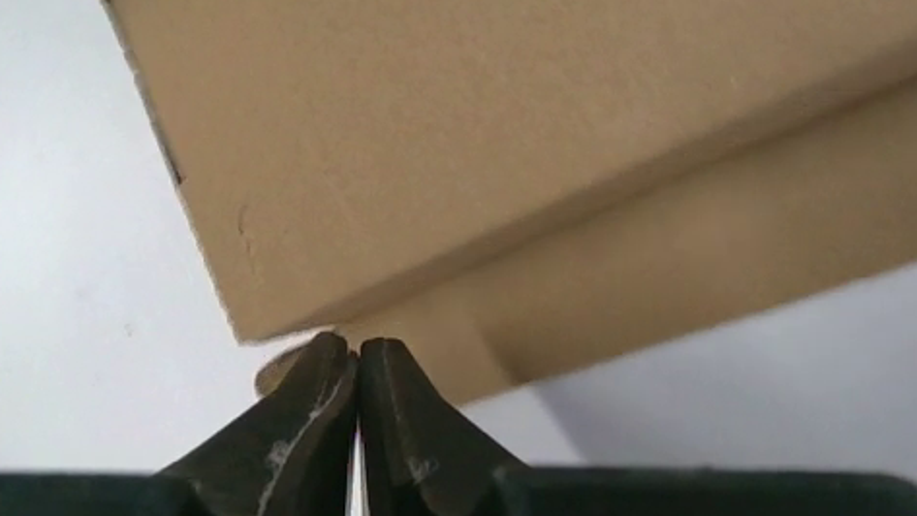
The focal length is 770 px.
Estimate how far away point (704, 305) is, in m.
0.152
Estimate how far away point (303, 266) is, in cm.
16.6
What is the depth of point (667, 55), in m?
0.118
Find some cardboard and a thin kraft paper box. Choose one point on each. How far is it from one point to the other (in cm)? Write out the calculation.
Cardboard: at (885, 185), depth ≈ 13.1 cm
Thin kraft paper box: at (427, 30), depth ≈ 13.9 cm
Gap in the image plane ≈ 8.3 cm
Depth gap = 13.9 - 13.1 = 0.8 cm
Straight-line distance = √(gap in the image plane² + depth gap²) = √(8.3² + 0.8²) = 8.3 cm
